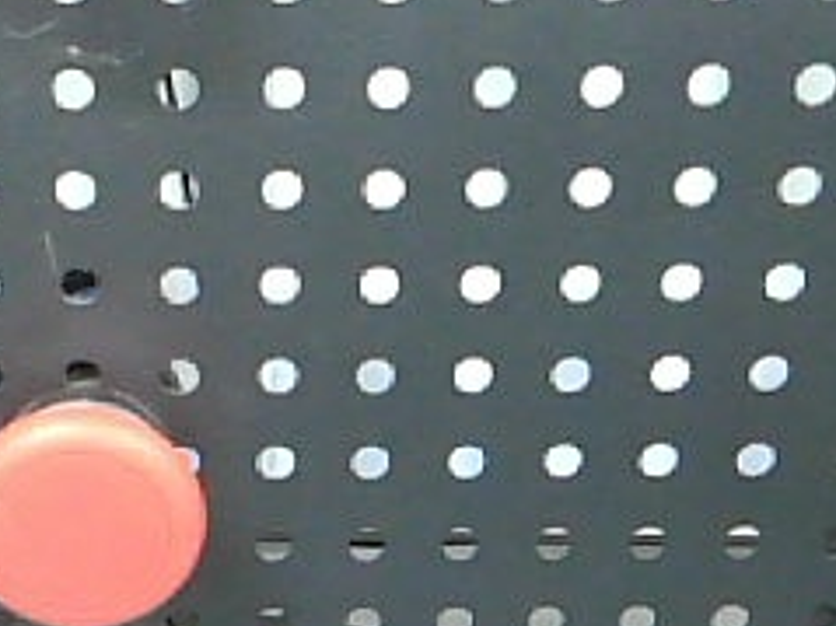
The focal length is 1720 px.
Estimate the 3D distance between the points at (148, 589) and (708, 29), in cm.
11.9
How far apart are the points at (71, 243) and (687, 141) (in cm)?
9.5
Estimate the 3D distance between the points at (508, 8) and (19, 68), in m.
0.07
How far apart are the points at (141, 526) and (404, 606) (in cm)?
5.7
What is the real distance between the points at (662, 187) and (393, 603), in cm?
8.3
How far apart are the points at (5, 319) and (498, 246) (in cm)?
7.8
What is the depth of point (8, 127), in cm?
25.9
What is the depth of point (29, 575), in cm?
26.8
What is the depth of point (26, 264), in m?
0.27
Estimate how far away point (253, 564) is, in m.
0.29
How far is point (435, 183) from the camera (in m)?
0.26
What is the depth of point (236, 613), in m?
0.30
